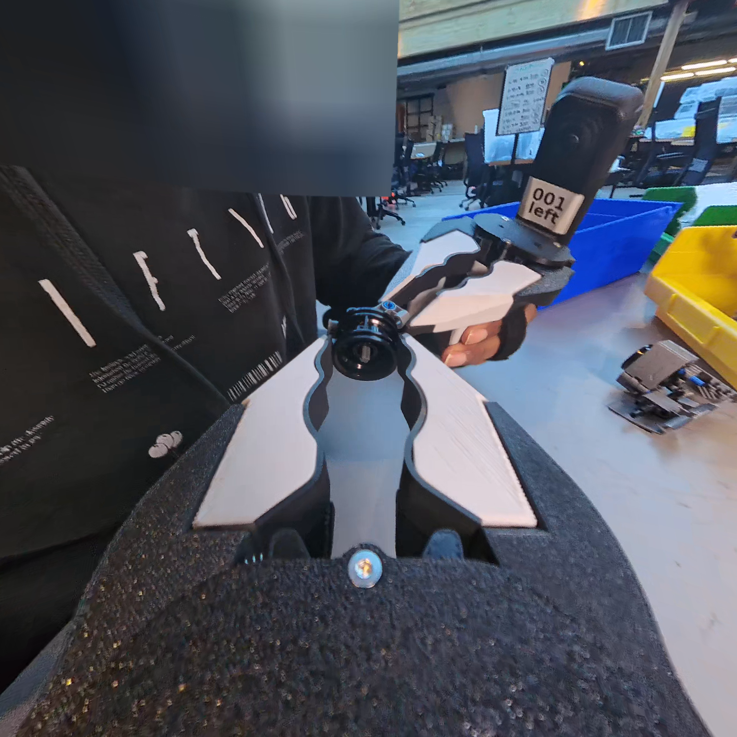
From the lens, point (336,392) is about 12.5 inches away.
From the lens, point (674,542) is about 7.1 inches away.
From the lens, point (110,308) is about 5.9 inches away.
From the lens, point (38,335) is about 5.3 inches away.
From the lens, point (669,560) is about 6.8 inches away.
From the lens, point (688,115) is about 135.8 inches away.
